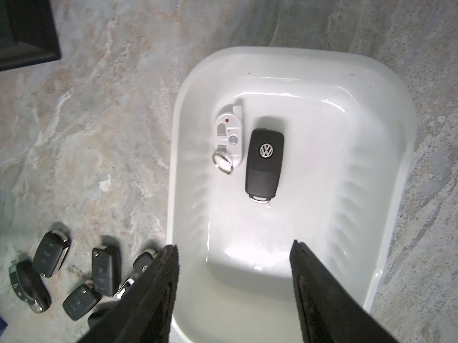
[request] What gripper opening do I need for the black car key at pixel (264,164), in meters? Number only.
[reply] 0.034
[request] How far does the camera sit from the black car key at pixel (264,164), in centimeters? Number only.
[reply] 18.9
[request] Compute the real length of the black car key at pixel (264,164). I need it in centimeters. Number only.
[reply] 7.0
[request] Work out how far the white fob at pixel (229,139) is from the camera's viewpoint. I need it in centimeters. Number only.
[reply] 19.8
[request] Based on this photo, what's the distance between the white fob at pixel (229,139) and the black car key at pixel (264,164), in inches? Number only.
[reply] 1.7
